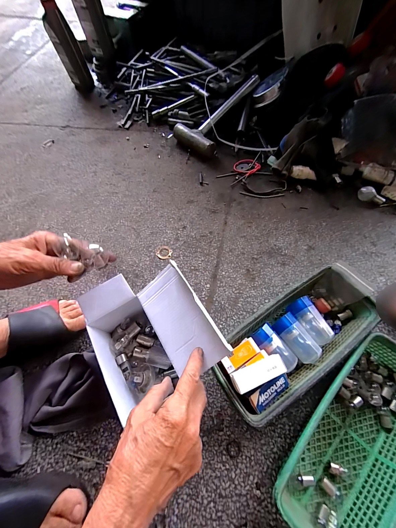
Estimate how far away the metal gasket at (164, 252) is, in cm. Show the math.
Edges: (156, 253), (172, 253)
True size parallel to the image plane ≈ 3.9 cm
Apparent size = 172 - 156 = 16 px
Focal length ≈ 210 px
Depth = focal length × true size / apparent size = 210 × 3.9 / 16 = 51.2 cm
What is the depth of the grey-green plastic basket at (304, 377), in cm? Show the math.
Edges: (227, 396), (368, 284)
True size parallel to the image plane ≈ 31.5 cm
Apparent size = √((368 - 227)² + (396 - 284)²) = 180 px
Depth = focal length × true size / apparent size = 210 × 31.5 / 180 = 36.8 cm
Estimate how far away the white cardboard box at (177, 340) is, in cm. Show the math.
Edges: (102, 376), (205, 308)
True size parallel to the image plane ≈ 20.0 cm
Apparent size = √((205 - 102)² + (376 - 308)²) = 123 px
Depth = focal length × true size / apparent size = 210 × 20.0 / 123 = 34.1 cm
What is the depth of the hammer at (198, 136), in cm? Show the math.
Edges: (254, 74), (203, 157)
True size parallel to the image plane ≈ 31.0 cm
Apparent size = √((254 - 203)² + (157 - 74)²) = 97 px
Depth = focal length × true size / apparent size = 210 × 31.0 / 97 = 67.1 cm
